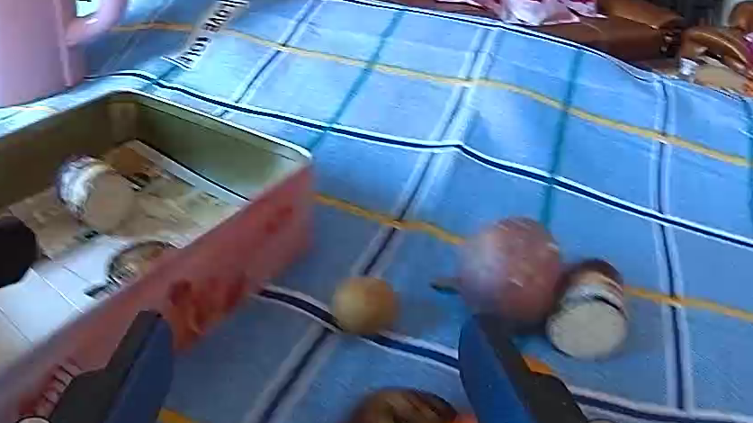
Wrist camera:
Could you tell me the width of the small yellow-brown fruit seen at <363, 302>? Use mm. My estimate is 26mm.
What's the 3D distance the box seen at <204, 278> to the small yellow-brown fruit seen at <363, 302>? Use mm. Roughly 63mm in a straight line.
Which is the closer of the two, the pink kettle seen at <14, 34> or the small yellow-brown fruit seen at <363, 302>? The small yellow-brown fruit is nearer.
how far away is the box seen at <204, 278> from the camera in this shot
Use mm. Approximately 206mm.
